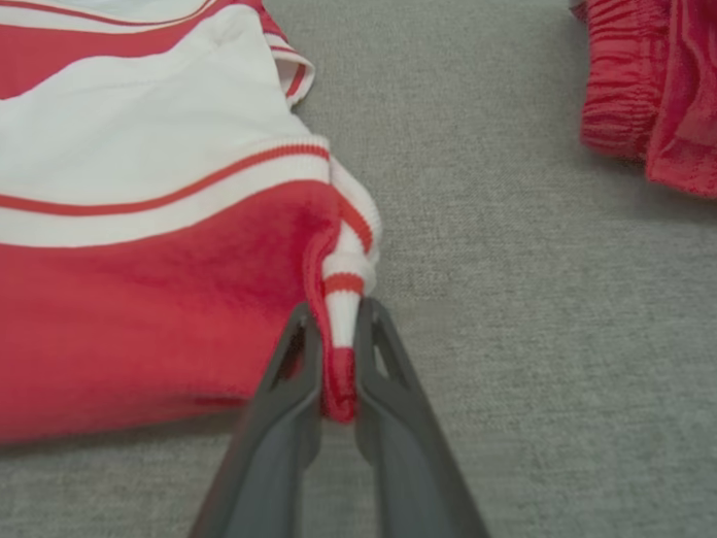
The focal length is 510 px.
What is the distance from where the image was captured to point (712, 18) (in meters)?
0.144

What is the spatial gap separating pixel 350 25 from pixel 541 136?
0.384ft

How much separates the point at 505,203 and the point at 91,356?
12.2 centimetres

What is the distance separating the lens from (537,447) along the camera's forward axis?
11.3cm

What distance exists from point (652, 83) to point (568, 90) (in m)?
0.055

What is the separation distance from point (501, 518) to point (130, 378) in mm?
81

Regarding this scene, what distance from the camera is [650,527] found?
0.343 feet

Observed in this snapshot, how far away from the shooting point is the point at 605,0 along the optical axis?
169 millimetres

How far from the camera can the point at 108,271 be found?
0.116 meters

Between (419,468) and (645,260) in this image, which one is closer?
(419,468)

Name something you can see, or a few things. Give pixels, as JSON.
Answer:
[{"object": "garment", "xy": [23, 297]}]

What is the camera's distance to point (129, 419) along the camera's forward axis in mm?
107

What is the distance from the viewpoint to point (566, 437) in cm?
11.5

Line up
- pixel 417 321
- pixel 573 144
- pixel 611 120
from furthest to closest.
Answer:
pixel 573 144, pixel 611 120, pixel 417 321

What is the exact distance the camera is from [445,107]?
7.62 inches

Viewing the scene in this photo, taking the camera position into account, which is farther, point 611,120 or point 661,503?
point 611,120

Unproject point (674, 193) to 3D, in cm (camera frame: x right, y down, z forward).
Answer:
(9.7, -2.3, 16.3)

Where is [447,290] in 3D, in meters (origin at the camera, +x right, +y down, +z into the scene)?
(0.024, 0.006, 0.139)
